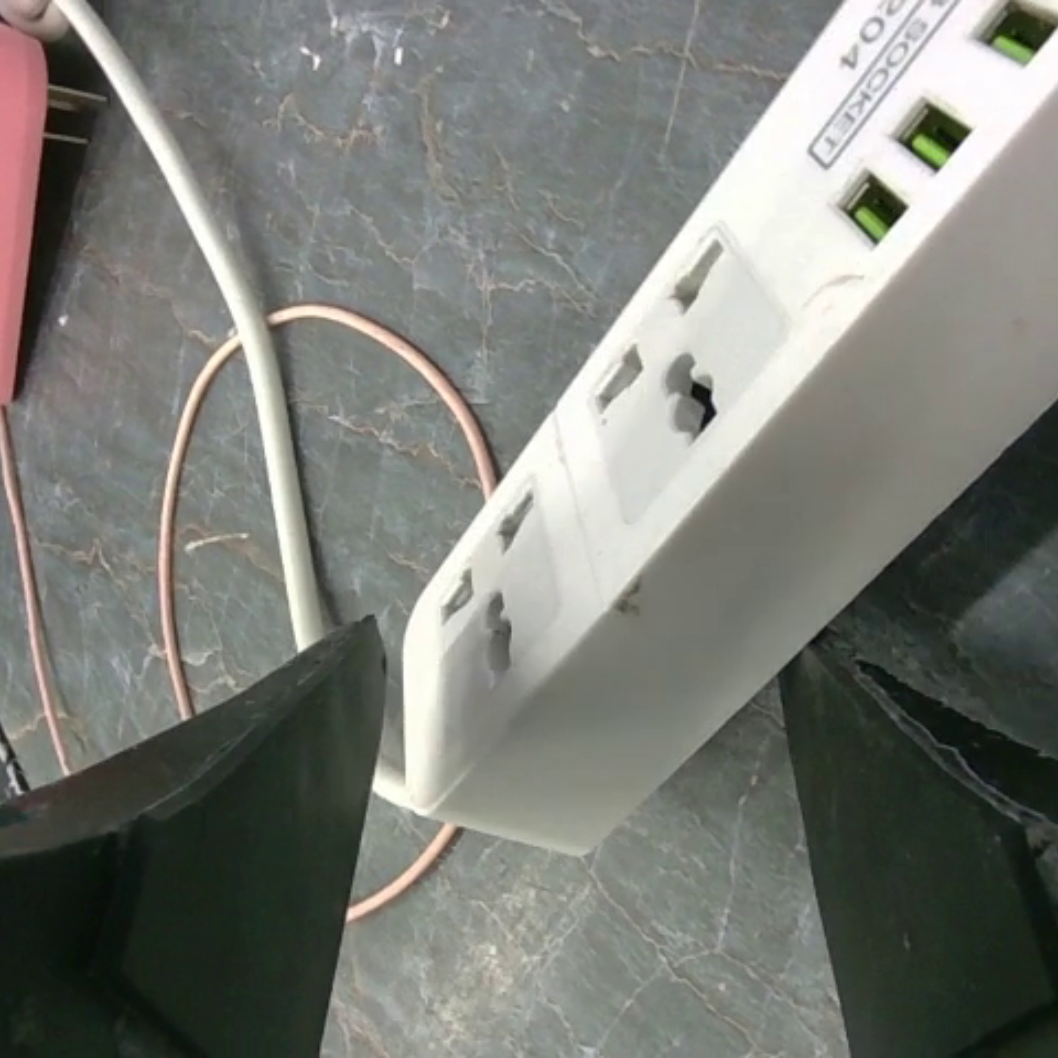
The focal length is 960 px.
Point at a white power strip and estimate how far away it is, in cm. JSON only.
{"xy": [1006, 155], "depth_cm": 9.1}
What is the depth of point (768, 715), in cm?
16.7
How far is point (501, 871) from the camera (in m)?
0.21
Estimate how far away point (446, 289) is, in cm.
21.1
